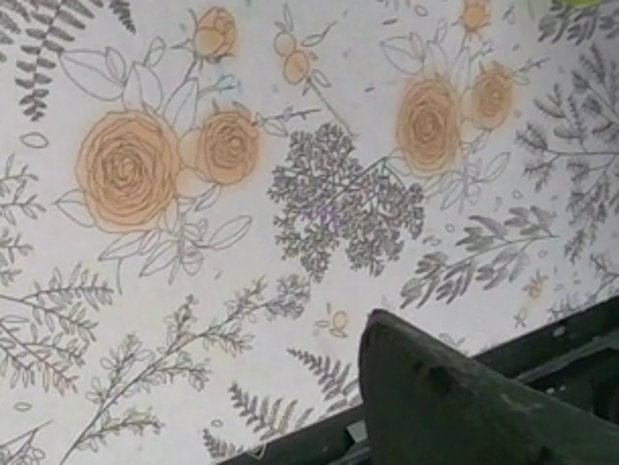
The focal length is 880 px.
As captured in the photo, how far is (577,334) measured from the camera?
48.0 centimetres

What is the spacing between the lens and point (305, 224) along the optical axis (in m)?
0.339

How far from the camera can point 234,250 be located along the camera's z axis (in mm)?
317

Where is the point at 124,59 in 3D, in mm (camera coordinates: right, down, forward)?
(-60, -56, 277)

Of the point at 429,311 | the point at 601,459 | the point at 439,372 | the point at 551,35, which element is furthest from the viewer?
the point at 551,35

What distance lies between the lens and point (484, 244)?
0.415 m

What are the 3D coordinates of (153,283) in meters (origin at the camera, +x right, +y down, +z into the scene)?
(-0.054, 0.017, 0.294)

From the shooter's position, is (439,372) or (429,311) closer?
(439,372)

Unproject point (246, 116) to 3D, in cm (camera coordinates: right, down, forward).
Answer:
(-2.3, -4.1, 31.4)

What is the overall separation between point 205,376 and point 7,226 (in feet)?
0.317

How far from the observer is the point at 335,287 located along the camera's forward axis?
35.5 cm

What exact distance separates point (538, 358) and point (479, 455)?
37.2 centimetres

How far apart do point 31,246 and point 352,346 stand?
0.151 metres

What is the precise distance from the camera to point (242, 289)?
32.2 centimetres

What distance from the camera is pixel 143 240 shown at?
290 mm

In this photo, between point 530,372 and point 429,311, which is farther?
point 530,372

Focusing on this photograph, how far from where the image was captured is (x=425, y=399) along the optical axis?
0.120 metres

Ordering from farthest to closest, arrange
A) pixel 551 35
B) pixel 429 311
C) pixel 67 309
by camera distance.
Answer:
pixel 551 35 → pixel 429 311 → pixel 67 309

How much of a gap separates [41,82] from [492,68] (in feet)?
0.714

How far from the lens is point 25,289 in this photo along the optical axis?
26.2 cm

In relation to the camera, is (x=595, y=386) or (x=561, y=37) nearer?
(x=561, y=37)

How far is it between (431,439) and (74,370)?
18.5 centimetres

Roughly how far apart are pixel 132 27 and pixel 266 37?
0.186 feet
